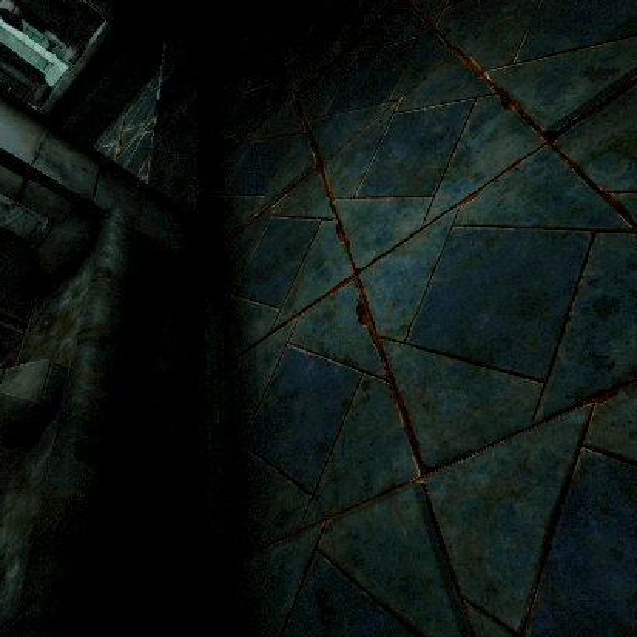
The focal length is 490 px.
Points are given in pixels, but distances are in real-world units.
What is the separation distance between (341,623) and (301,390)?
873 mm

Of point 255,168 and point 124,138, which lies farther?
point 124,138

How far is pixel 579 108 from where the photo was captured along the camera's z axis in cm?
192

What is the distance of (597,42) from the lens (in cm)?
198

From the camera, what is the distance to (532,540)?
1.50 meters

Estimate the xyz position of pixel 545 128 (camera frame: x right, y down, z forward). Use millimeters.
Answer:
(904, -770, 1985)

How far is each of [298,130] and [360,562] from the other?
8.53ft

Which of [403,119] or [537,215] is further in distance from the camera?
[403,119]

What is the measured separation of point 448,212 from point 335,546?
140cm

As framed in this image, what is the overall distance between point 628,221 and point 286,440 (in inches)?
61.1

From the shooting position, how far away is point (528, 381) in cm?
170

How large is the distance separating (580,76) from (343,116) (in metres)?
1.47

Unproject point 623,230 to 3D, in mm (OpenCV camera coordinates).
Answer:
(988, -299, 1685)

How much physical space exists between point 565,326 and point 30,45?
20.5 metres

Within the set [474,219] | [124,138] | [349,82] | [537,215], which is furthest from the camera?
[124,138]

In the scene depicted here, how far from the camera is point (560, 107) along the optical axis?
1.97m

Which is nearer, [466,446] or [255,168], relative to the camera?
[466,446]

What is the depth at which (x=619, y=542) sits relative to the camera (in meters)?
1.38

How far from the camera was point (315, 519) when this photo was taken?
6.62 feet

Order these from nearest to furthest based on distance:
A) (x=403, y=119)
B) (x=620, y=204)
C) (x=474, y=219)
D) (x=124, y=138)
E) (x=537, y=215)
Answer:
(x=620, y=204)
(x=537, y=215)
(x=474, y=219)
(x=403, y=119)
(x=124, y=138)

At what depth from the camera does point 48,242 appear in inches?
93.5

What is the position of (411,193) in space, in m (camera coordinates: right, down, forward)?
(0.44, -0.61, 2.38)

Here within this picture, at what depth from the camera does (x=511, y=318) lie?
182 cm
